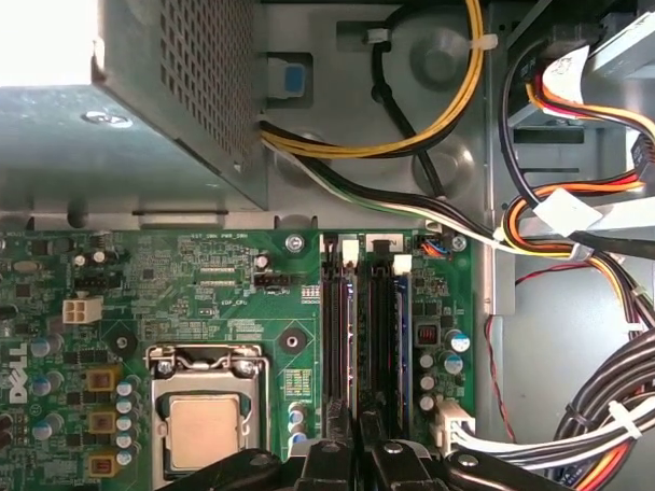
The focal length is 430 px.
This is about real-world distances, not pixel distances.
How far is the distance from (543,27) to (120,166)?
0.526 feet

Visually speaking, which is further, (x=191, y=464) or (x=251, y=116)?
(x=191, y=464)

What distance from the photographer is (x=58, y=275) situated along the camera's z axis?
0.614 ft

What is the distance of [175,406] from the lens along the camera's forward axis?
181 mm

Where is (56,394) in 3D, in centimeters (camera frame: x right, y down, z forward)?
(-12.0, 6.6, 18.6)

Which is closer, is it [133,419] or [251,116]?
[251,116]

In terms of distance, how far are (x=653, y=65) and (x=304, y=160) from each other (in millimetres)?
122

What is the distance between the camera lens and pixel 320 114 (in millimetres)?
201

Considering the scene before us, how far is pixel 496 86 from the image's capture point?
195 millimetres

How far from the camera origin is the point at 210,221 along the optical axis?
0.635ft

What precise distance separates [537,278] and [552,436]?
77 millimetres

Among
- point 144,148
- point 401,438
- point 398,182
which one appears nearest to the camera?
point 144,148

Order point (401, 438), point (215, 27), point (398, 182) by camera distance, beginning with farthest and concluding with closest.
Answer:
1. point (398, 182)
2. point (401, 438)
3. point (215, 27)

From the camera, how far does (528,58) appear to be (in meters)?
0.148

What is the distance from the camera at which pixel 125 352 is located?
186 mm

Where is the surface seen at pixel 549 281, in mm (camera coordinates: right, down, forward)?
(107, 17, 205)

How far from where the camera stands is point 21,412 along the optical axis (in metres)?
0.185

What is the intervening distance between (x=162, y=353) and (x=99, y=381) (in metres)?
0.030

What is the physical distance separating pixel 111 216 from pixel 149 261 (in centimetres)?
2.9

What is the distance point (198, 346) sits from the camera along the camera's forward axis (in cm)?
18.5

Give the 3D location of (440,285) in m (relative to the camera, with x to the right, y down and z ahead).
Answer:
(0.050, 0.018, 0.190)

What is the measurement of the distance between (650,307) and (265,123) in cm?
16.0

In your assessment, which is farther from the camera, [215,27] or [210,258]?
[210,258]
